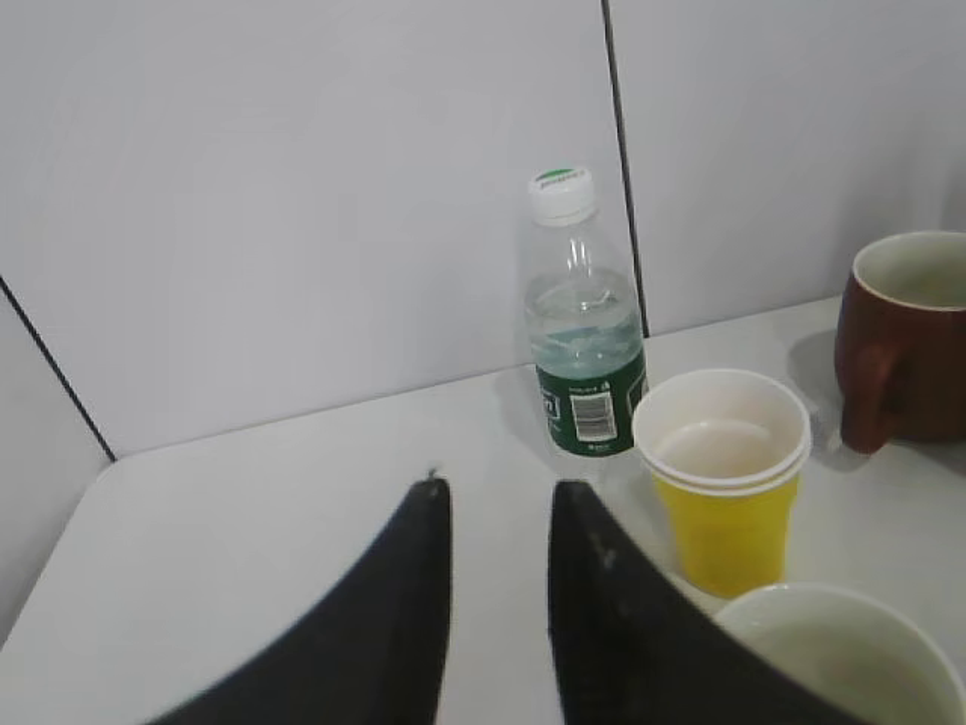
Q: From the wrist camera, does the cup @ (722,437) show up left or right of the gripper?
A: Right
Q: Along the approach direction, how far must the gripper still advance to reach the cup @ (722,437), in mm? Roughly is fine. Spell it out.
A: Two hundred nine millimetres
